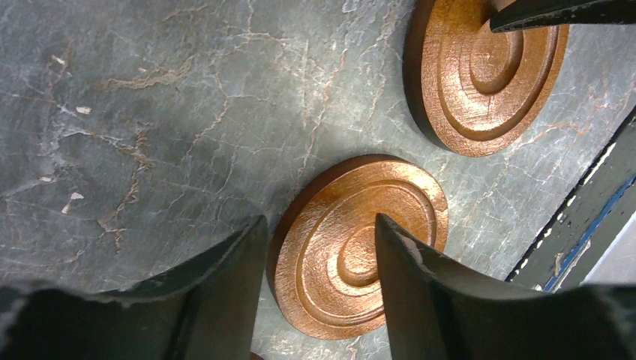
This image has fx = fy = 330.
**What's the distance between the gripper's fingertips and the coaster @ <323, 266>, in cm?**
3.1

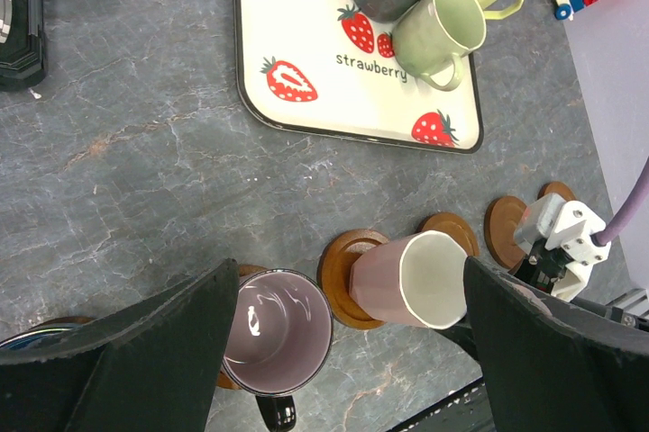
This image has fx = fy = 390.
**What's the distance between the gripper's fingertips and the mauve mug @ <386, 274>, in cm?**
19.6

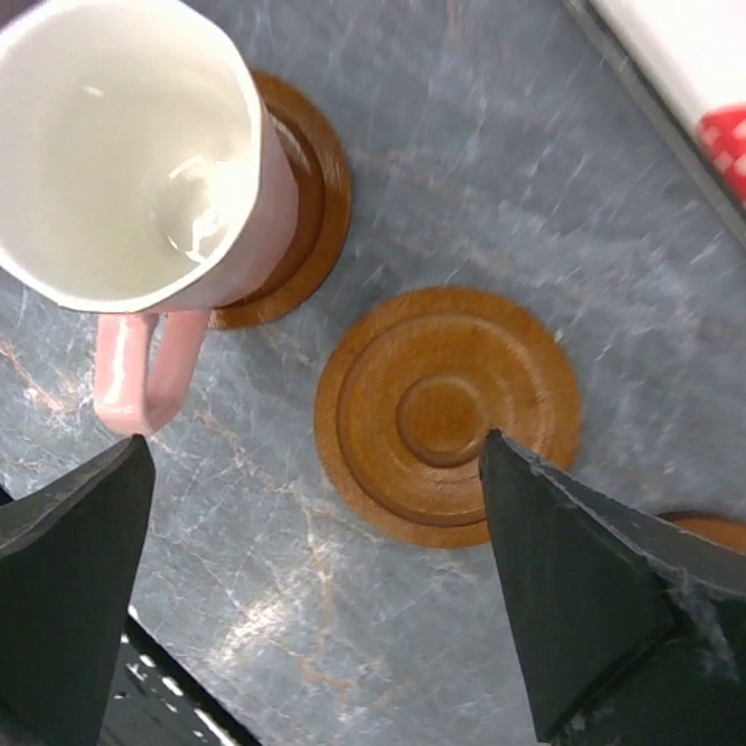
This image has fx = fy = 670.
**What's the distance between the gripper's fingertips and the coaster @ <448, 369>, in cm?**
14.1

